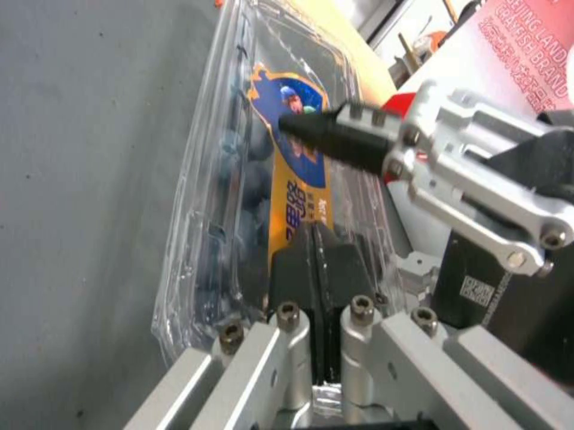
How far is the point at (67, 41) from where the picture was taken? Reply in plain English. The point at (67, 41) is at a depth of 12.5 centimetres.
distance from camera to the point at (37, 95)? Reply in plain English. The distance from the camera to the point at (37, 95) is 10.7 centimetres.
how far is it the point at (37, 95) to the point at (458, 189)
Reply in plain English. A straight line from the point at (37, 95) to the point at (458, 189) would be 15.3 centimetres long.
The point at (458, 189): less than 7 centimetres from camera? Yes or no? no
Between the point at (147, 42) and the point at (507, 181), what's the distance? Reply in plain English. A straight line from the point at (147, 42) to the point at (507, 181) would be 17.5 centimetres long.
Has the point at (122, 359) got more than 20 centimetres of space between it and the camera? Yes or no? no
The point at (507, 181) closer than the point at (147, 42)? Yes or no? yes
